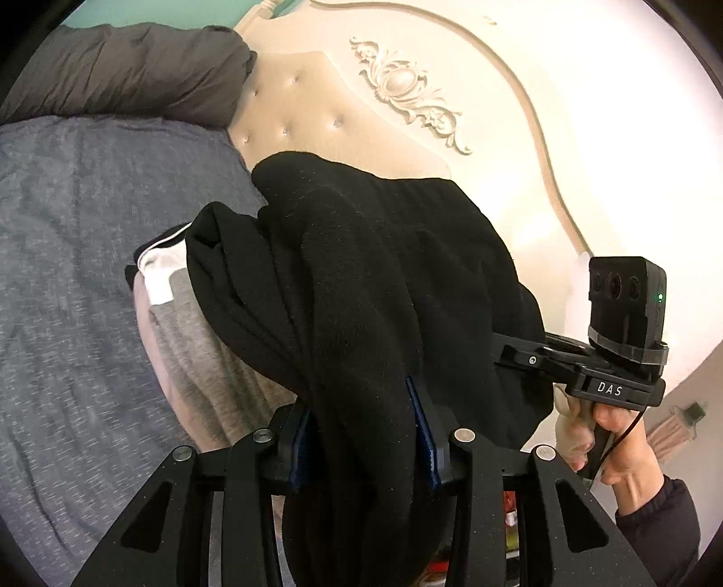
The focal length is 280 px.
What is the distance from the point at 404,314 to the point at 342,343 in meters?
0.036

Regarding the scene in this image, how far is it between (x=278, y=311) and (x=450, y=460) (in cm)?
9.8

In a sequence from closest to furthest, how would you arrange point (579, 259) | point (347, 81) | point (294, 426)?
point (294, 426)
point (579, 259)
point (347, 81)

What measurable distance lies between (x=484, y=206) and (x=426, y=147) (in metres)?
0.146

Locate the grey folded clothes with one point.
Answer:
(189, 357)

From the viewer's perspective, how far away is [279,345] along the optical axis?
122mm

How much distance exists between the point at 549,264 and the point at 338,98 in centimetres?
52.5

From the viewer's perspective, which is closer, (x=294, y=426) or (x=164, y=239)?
(x=294, y=426)

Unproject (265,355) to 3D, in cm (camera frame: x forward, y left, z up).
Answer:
(12.4, 4.6, -2.4)

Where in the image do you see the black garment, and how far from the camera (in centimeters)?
[380,289], 12.5 centimeters

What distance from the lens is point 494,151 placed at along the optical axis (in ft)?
1.238

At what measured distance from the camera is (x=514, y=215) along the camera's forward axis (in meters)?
0.395

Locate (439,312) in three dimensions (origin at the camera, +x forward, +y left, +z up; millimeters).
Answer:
(151, -43, -4)

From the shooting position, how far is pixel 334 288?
0.113m

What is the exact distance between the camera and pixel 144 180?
0.359m

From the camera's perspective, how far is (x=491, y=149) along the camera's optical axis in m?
0.378

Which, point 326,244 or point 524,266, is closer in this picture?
point 326,244

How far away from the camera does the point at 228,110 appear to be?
53.6 centimetres

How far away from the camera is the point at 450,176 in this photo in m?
0.424
